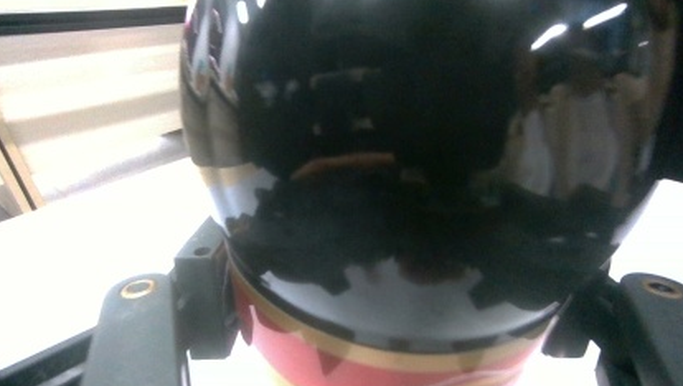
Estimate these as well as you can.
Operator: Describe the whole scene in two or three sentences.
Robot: A large, glossy black rounded object with a red and gold lower part fills most of the view, with dark gripper parts on either side of it. Behind it is a bright white surface, and a pale wood-coloured panel is visible at the upper left. The shiny black surface reflects lights and parts of the surroundings.
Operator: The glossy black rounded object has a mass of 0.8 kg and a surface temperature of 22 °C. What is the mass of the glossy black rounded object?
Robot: The mass of the glossy black rounded object is 0.8 kg.
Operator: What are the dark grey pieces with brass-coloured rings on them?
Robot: They are parts of the gripper.
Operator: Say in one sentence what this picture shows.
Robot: It shows a close-up of a shiny black rounded object with a red and gold lower part between the dark fingers of a gripper.
Operator: Find the distance between the point at x=419, y=160 and the camera. Answer in cm.
Robot: 4.5 cm
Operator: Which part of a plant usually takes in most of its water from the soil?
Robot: The roots usually take in most of a plant's water.
Operator: Compare the depth of point x=160, y=296 and point x=117, y=167. Which is farther?
Robot: Point x=117, y=167
